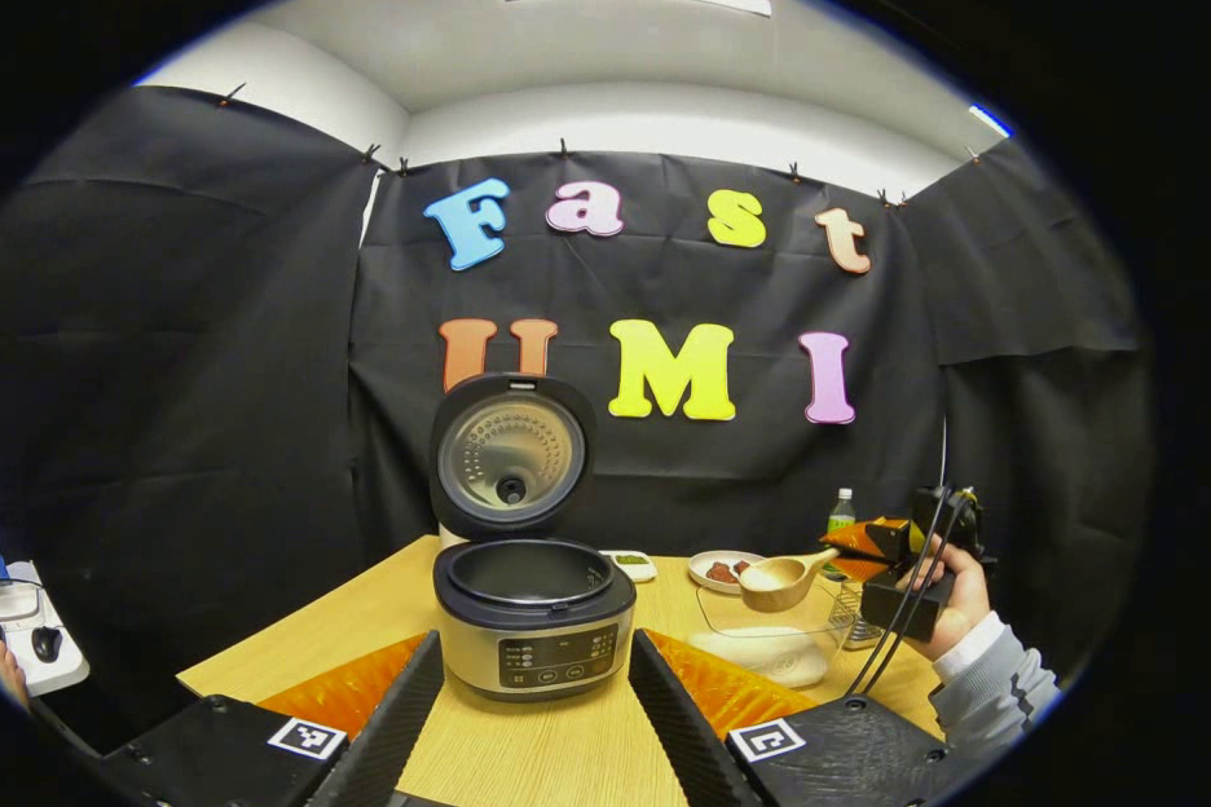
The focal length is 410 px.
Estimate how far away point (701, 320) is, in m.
1.018
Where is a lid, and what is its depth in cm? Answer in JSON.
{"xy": [511, 418], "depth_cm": 49.2}
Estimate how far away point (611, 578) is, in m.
0.429
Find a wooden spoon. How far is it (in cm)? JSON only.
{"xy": [776, 582], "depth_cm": 40.6}
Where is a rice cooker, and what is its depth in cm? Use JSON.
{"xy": [551, 618], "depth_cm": 36.0}
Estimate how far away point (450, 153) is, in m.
0.997
